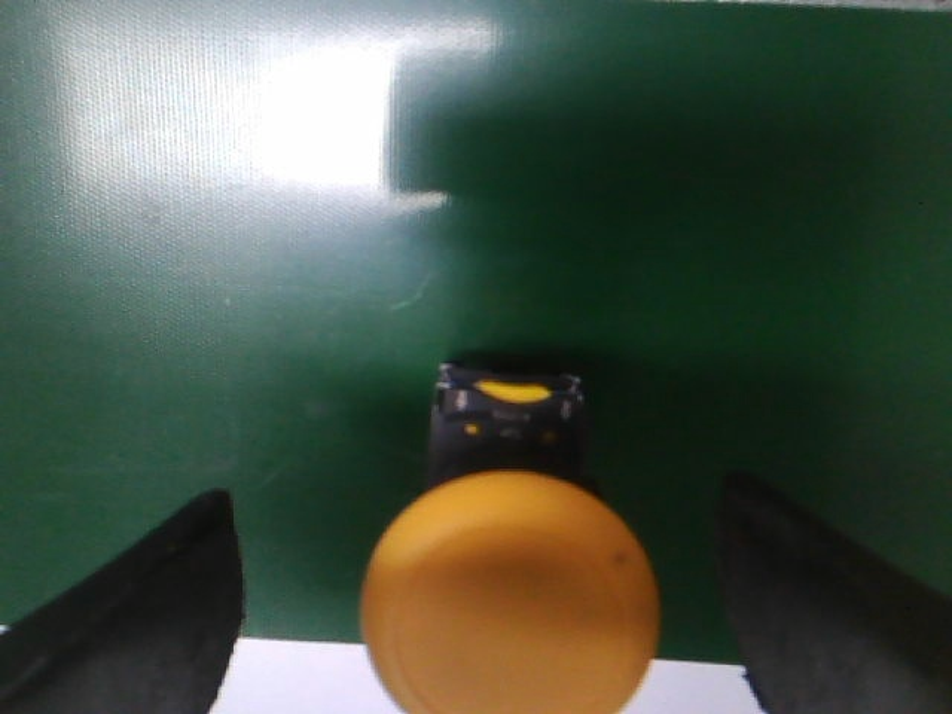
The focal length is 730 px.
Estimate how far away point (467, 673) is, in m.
0.095
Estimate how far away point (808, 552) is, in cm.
8.9
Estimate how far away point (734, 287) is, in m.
0.158
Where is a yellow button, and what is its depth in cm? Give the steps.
Location: (510, 603)
Opposite edges: (363, 592), (656, 592)
Span in pixels = 656 - 363 = 293 px
Actual span ≈ 3.9 cm
Depth = focal length * actual span / span in pixels = 730 * 3.9 / 293 = 9.7 cm
